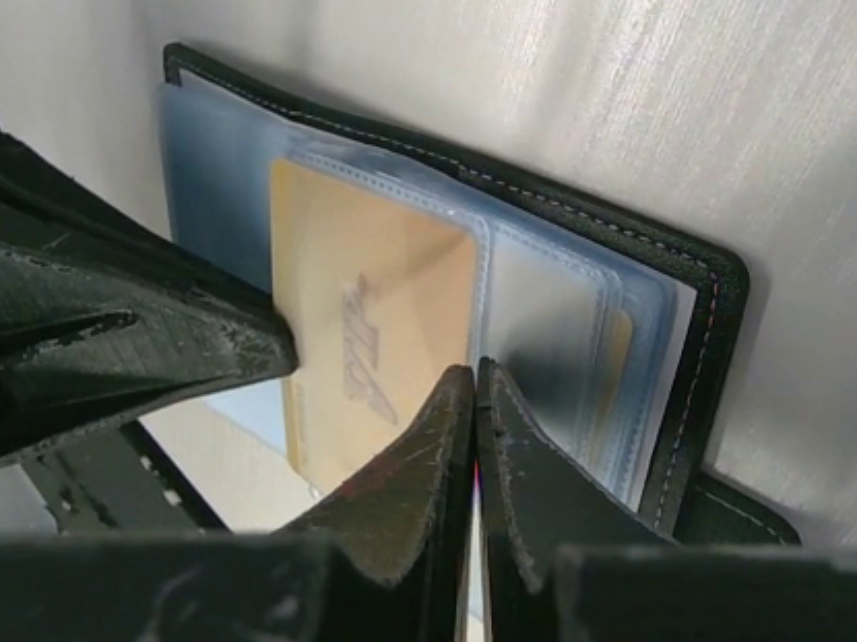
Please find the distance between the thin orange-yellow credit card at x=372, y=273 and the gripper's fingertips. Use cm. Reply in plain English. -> The distance from the fingertips to the thin orange-yellow credit card at x=372, y=273 is 3.3 centimetres.
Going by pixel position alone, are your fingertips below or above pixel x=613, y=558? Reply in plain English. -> In the photo, the fingertips are above pixel x=613, y=558.
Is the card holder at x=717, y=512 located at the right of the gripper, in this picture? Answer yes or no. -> Yes.
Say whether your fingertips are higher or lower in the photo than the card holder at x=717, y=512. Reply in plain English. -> In the photo, the fingertips appear higher than the card holder at x=717, y=512.
